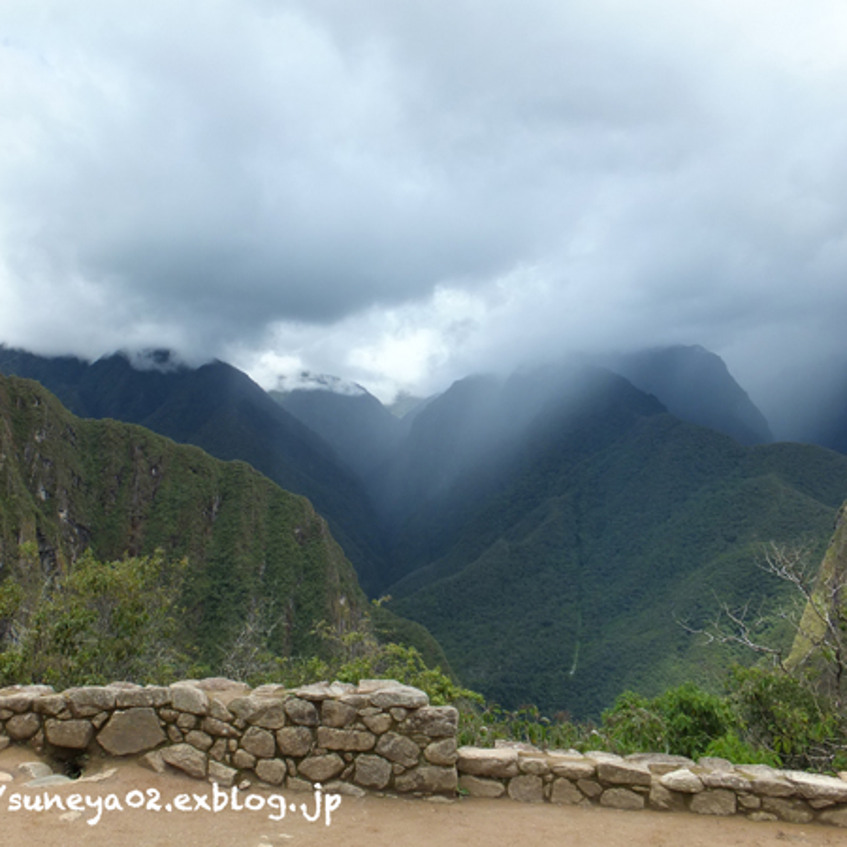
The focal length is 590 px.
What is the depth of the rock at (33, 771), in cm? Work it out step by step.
Edges: (18, 770), (51, 769)
Physical size ≈ 36.6 cm
Apparent size = √((51 − 18)² + (770 − 769)²) = 33 px
Distance from the camera = focal length × physical size / apparent size = 590 × 36.6 / 33 = 654.4 cm
